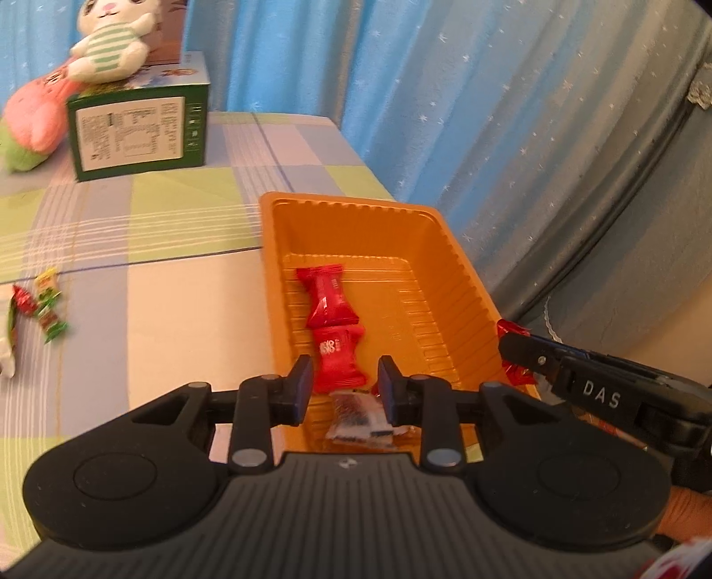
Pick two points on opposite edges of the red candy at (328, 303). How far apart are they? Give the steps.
Actual size ≈ 5.9 cm
Edge pixels: (321, 266), (333, 325)
Size in pixels = √((333 − 321)² + (325 − 266)²) = 60 px
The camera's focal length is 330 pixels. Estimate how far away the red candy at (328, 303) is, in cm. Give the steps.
Depth = focal length × actual size ÷ size in pixels = 330 × 5.9 ÷ 60 = 32.5 cm
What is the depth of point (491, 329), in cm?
29.7
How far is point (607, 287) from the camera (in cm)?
83.5
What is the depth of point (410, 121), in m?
0.747
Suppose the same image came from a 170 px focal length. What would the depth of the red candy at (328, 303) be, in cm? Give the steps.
Depth = focal length × actual size ÷ size in pixels = 170 × 5.9 ÷ 60 = 16.7 cm
